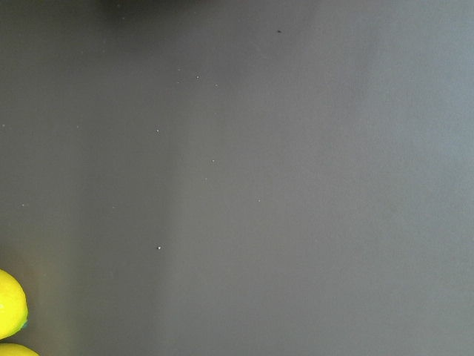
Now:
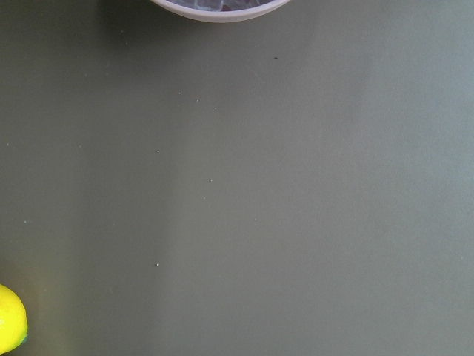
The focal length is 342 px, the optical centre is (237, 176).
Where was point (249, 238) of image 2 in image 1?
[253, 220]
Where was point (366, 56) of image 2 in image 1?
[373, 28]
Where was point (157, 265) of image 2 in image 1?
[159, 248]
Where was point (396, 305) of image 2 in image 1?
[405, 288]
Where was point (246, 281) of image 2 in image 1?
[250, 264]
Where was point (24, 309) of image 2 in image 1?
[24, 293]
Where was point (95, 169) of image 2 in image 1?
[94, 150]
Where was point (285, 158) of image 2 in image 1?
[289, 136]
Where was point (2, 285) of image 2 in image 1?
[1, 270]
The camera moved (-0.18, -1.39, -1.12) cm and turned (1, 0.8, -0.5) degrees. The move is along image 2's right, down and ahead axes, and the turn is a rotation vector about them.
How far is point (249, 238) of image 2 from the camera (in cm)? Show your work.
In image 1: (253, 220)
Lens distortion: small
With the camera's turn undone = (253, 220) rotated by (-1, -0.8, 0.5) degrees = (248, 226)
Shift in y = 226 - 238 = -12 px
Pixels from centre = 226 - 176 = 50 px
Depth = (focal length * move down - pixels from centre * move ahead) / shift = (342 * (-1.39) - 50 * (-1.12)) / (-12) = (-475.38 - (-56)) / (-12) = -419.38 / (-12) = 34.9 cm
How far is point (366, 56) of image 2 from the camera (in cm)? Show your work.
In image 1: (373, 28)
Lens distortion: small
With the camera's turn undone = (373, 28) rotated by (-1, -0.8, 0.5) degrees = (368, 37)
Shift in y = 37 - 56 = -19 px
Pixels from centre = 37 - 176 = -139 px
Depth = (focal length * move down - pixels from centre * move ahead) / shift = (342 * (-1.39) - (-139) * (-1.12)) / (-19) = (-475.38 - 155.68) / (-19) = -631.06 / (-19) = 33.2 cm
